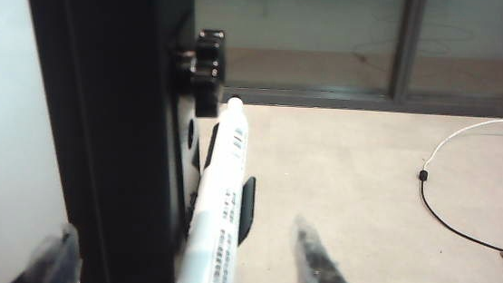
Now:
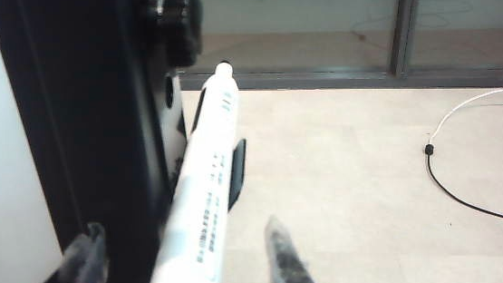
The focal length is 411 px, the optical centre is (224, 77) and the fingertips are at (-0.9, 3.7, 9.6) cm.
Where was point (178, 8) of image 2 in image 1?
[209, 69]
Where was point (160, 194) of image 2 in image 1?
[178, 229]
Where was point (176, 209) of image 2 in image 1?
[191, 245]
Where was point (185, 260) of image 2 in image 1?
out of view
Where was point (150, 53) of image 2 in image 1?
[179, 98]
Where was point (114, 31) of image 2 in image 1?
[154, 87]
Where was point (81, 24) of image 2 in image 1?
[126, 78]
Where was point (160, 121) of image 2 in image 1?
[183, 162]
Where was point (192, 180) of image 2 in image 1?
[206, 217]
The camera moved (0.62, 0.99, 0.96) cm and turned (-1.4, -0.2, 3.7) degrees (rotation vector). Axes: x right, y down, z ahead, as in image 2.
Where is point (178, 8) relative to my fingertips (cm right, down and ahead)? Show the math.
Match in image 1: (209, 69)
Lens distortion: small
Without the rotation = (209, 69) rotated by (1.4, 0.2, -3.7) degrees = (210, 60)
Parallax in y = 60 - 8 = 52 px
Pixels from centre = 60 - 77 = -17 px
Depth = (focal length * move down - pixels from centre * move ahead) / parallax = (411 * 0.99 - (-17) * 0.96) / 52 = (406.89 - (-16.32)) / 52 = 423.21 / 52 = 8.1 cm
Right of the camera = (x - centre x) * depth / focal length = (178 - 224) * 8.1 / 411 = -0.9 cm
Down from the camera = (y - centre y) * depth / focal length = (8 - 77) * 8.1 / 411 = -1.4 cm
Offset = (right, down, depth) - fingertips = (-0.9, -1.4, 8.1) - (-0.9, 3.7, 9.6) = (0.0, -5.1, -1.5) cm
Would closing now pinch that exact spot? no
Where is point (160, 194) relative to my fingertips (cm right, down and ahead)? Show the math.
Match in image 1: (178, 229)
Lens distortion: small
Without the rotation = (178, 229) rotated by (1.4, 0.2, -3.7) degrees = (189, 220)
Parallax in x = 189 - 160 = 29 px
Pixels from centre = 189 - 224 = -35 px
Depth = (focal length * move right - pixels from centre * move ahead) / parallax = (411 * 0.62 - (-35) * 0.96) / 29 = (254.82 - (-33.6)) / 29 = 288.42 / 29 = 9.9 cm
Right of the camera = (x - centre x) * depth / focal length = (160 - 224) * 9.9 / 411 = -1.5 cm
Down from the camera = (y - centre y) * depth / focal length = (194 - 77) * 9.9 / 411 = 2.8 cm
Offset = (right, down, depth) - fingertips = (-1.5, 2.8, 9.9) - (-0.9, 3.7, 9.6) = (-0.6, -0.9, 0.3) cm
Would closing now pinch that exact spot? maybe
